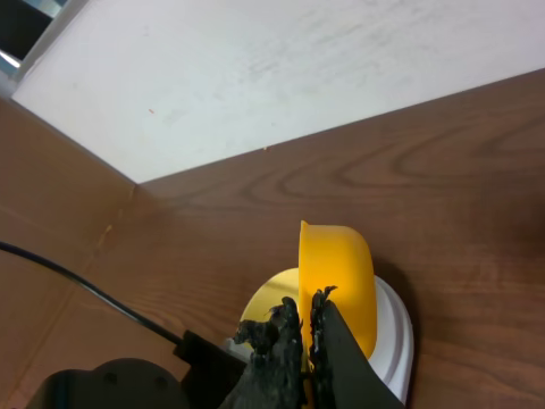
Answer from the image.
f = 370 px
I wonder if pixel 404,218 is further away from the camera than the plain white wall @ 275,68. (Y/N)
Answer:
N
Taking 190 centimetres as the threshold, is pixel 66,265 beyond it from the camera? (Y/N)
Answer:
N
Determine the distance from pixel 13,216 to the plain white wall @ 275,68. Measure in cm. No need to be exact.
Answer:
71 centimetres
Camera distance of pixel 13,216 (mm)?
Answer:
861 millimetres
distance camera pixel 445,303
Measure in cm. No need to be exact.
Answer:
33 centimetres
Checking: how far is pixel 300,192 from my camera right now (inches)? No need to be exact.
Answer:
22 inches
